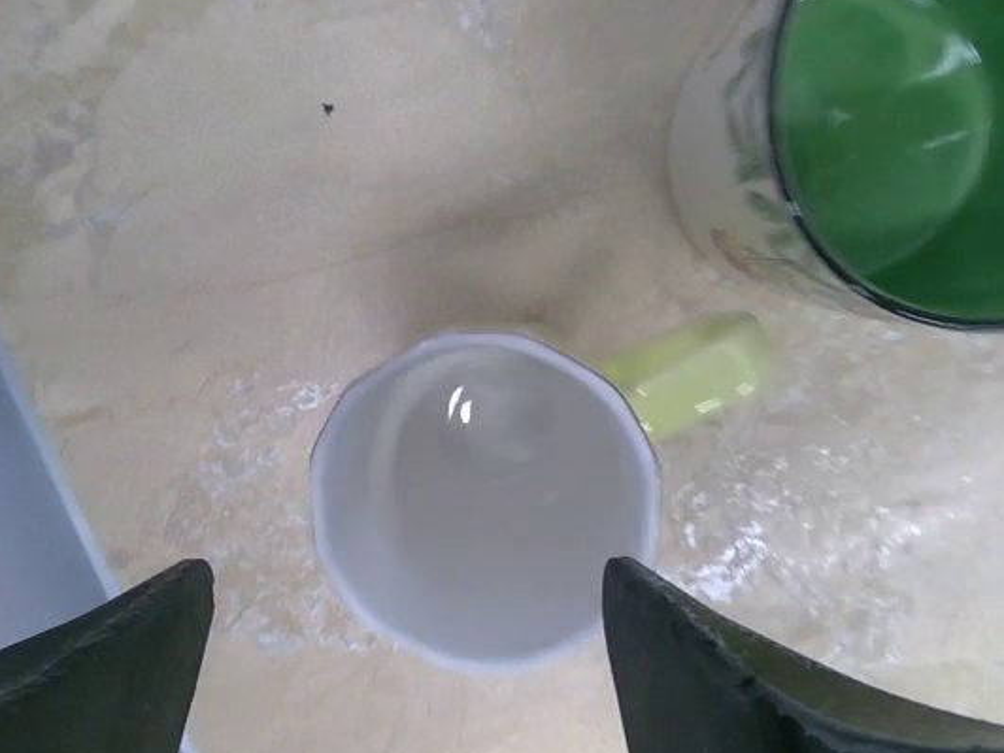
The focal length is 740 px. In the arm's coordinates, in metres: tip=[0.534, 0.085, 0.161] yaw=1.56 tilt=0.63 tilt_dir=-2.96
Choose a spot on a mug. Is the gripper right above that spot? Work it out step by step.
Mug: pixel (485, 472)
Going straight down, the gripper lands at: (472, 438)
Gap right in the image ≈ 0.005 m
Gap up in the image ≈ -0.013 m
Image right, in the arm's axes = (cos(yaw), sin(yaw)) = (cos(1.56), sin(1.56)) = (0.011, 1.000)
Image up, in the arm's axes = (-sin(yaw), cos(yaw)) = (-1.000, 0.011)
Move = gap right · image right + gap up · image up = 0.005 · (0.011, 1.000) + (-0.013) · (-1.000, 0.011) = (0.013, 0.005) m
Goal = tip + move = (0.534, 0.085) + (0.013, 0.005) = (0.547, 0.090) m
Distance to move = √(0.013² + 0.005²) = 0.014 m
Lined up (within 0.02 m)? 0.014 < 0.02, so yes
